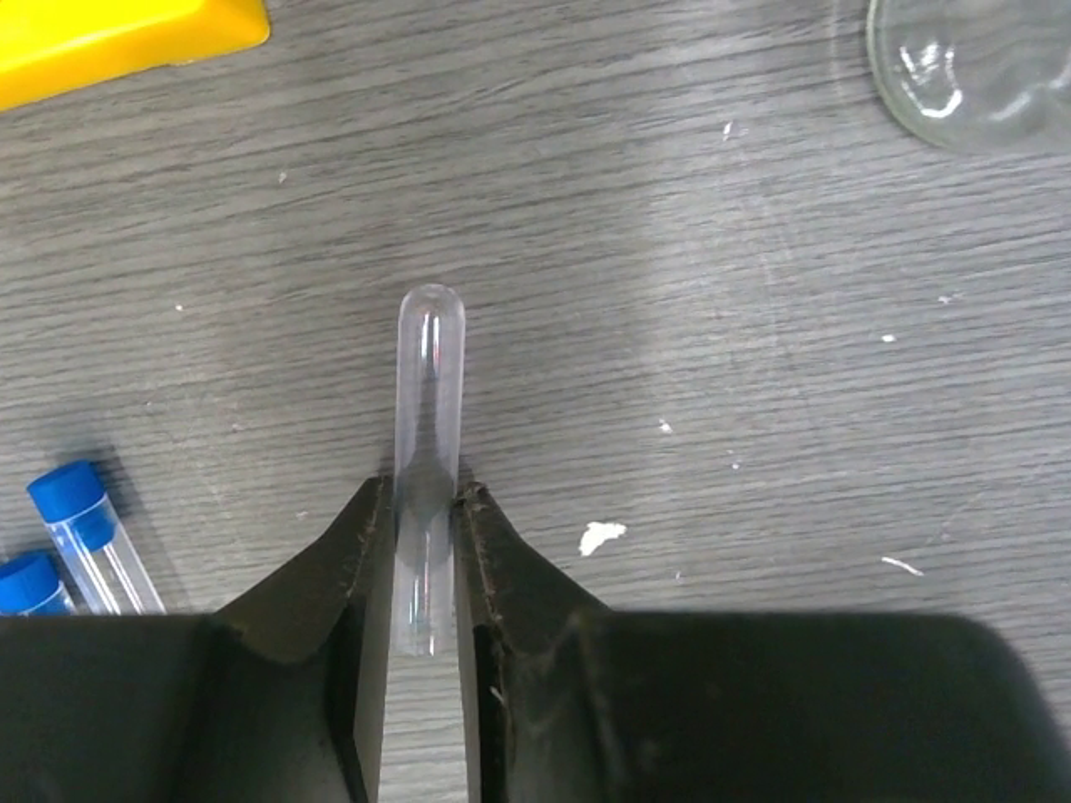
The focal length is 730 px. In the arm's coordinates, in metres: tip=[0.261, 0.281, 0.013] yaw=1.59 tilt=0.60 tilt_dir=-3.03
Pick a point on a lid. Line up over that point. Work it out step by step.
Lid: at (24, 581)
Going straight down, the gripper lands at: (421, 498)
Error right in the picture ≈ -0.083 m
Error up in the picture ≈ -0.017 m
Picture right, in the arm's axes = (cos(yaw), sin(yaw)) = (cos(1.59), sin(1.59)) = (-0.019, 1.000)
Picture up, in the arm's axes = (-sin(yaw), cos(yaw)) = (-1.000, -0.019)
Move = error right × picture right + error up × picture up = -0.083 × (-0.019, 1.000) + (-0.017) × (-1.000, -0.019) = (0.019, -0.083) m
New position = tip + move = (0.261, 0.281) + (0.019, -0.083) = (0.280, 0.198) m
Length of the move = √(0.019² + (-0.083)²) = 0.085 m
Lined up to begin with (within 0.02 m)? 0.085 ≥ 0.02, so no
